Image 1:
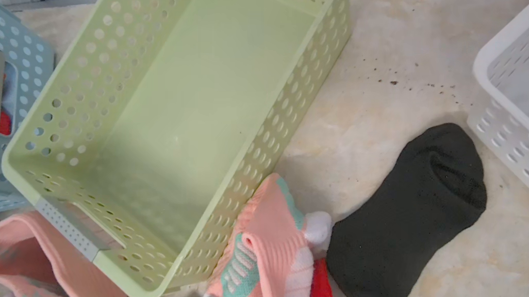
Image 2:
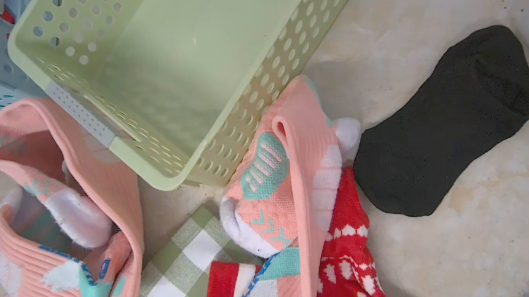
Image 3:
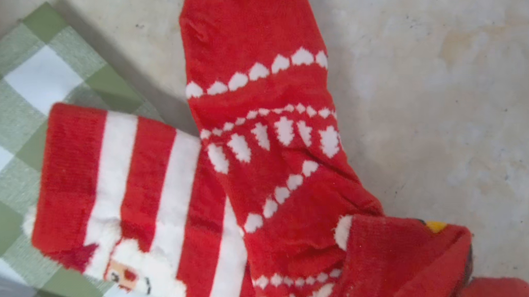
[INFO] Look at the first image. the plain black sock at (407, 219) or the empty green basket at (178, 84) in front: The plain black sock
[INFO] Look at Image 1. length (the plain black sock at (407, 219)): 0.15m
